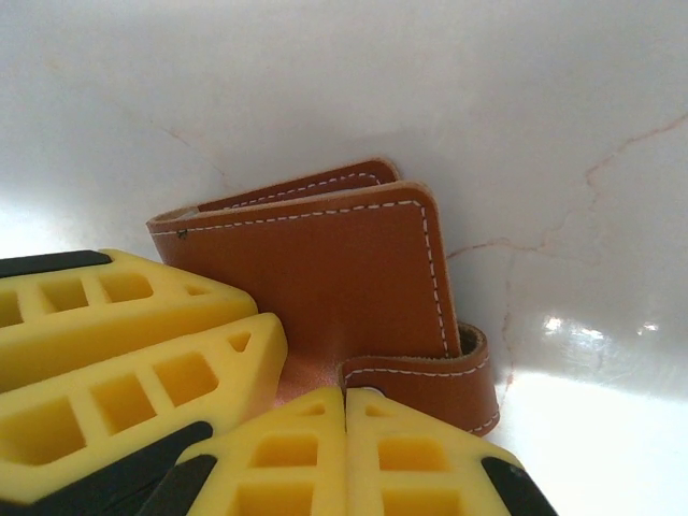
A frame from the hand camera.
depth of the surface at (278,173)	0.104 metres
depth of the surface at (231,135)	0.105 metres
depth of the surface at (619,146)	0.074 metres
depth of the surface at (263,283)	0.100 metres
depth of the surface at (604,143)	0.075 metres
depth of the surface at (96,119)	0.121 metres
